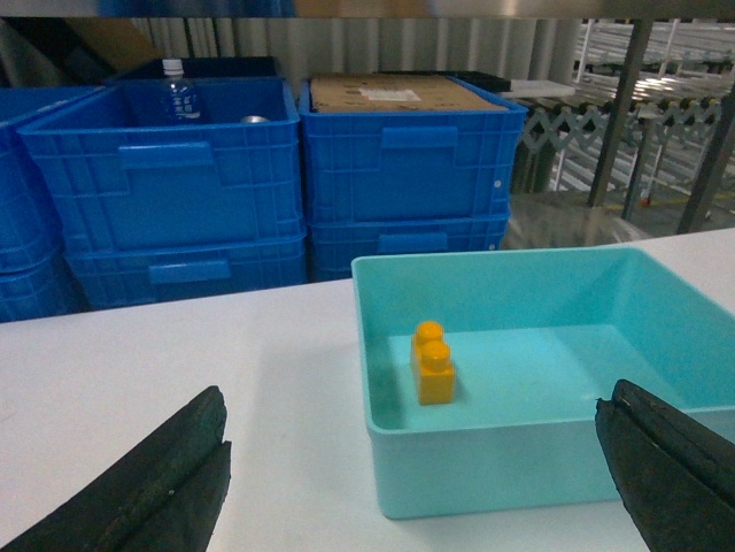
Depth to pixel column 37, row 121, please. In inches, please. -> Depth: 22.5 inches.
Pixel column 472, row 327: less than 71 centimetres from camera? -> Yes.
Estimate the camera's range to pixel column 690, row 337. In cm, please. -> Pixel column 690, row 337 sits about 43.9 centimetres away.
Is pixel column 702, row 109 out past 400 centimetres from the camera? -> No.
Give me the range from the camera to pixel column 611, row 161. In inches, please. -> Approximately 58.5 inches.
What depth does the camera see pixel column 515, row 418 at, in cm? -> It's 42.9 centimetres away.
